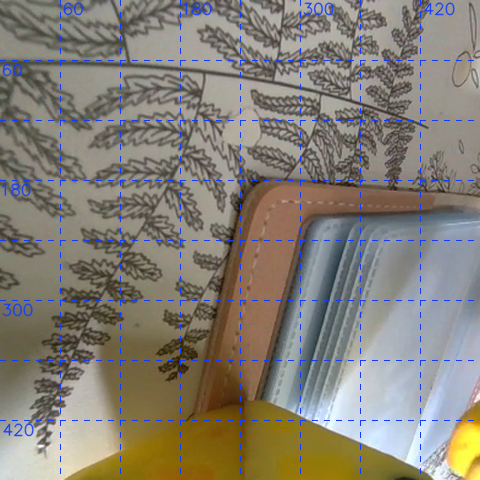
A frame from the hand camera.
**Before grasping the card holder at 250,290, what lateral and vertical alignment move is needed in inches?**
0.0 inches right, 1.2 inches up.

